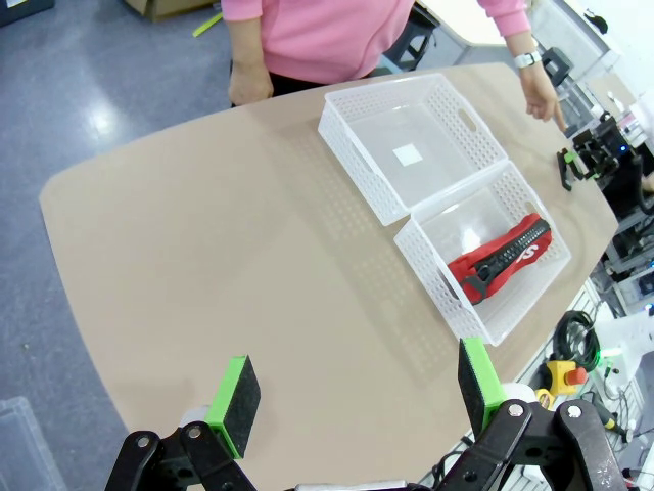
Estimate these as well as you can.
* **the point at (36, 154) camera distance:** 49.6 in.
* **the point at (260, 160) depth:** 20.5 in.
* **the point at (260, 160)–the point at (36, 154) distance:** 57.5 in.
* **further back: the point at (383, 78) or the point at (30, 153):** The point at (30, 153).
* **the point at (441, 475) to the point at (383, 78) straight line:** 29.9 in.
